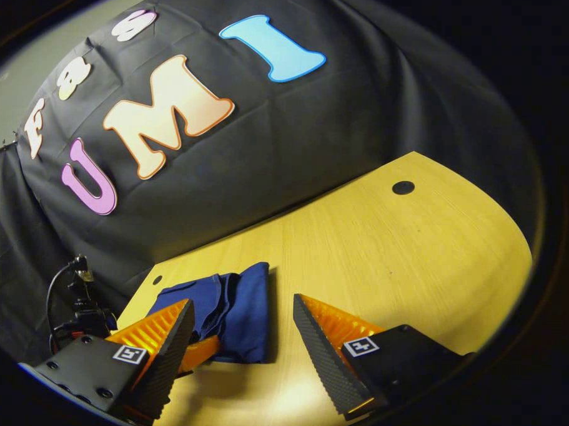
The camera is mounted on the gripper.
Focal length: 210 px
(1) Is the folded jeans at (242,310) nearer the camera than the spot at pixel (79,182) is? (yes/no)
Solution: yes
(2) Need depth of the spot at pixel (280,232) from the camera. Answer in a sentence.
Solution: Measured from the camera, the spot at pixel (280,232) is 54.6 centimetres away.
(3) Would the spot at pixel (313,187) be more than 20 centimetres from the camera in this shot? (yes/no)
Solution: yes
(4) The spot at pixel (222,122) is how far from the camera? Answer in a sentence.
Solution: The camera is separated from the spot at pixel (222,122) by 45.8 centimetres.
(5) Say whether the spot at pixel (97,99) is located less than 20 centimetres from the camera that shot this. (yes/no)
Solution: no
